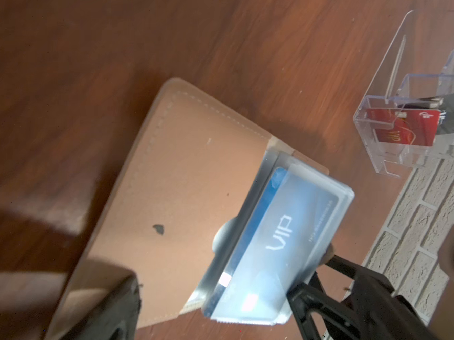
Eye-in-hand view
> How should I move, left or right, to get my gripper in line with the red VIP card @ (x=414, y=128)?
Right.
> In the gripper's frame of reference, is the red VIP card @ (x=414, y=128) up or down from the jaws' axis, and how much?
0.8 cm up.
> In the approach direction, what's the distance between the fingertips and the red VIP card @ (x=414, y=128)?
14.3 cm.
